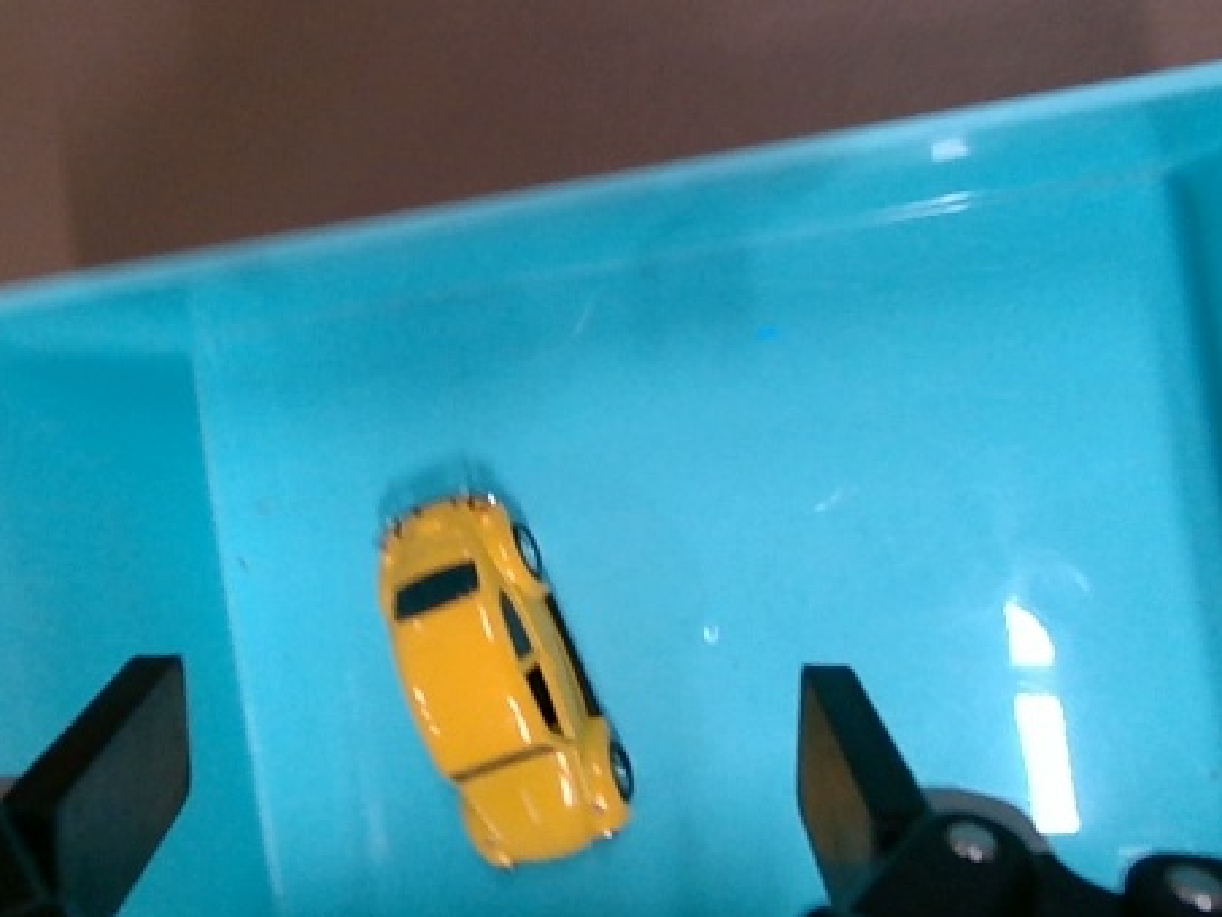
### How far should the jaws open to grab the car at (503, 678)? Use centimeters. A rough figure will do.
5 cm or so.

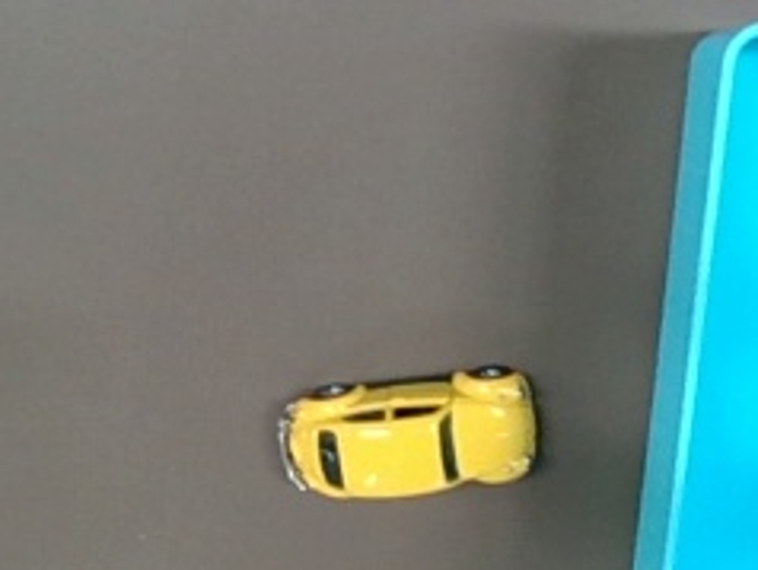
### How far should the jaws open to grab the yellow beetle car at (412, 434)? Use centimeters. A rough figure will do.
5 cm or so.

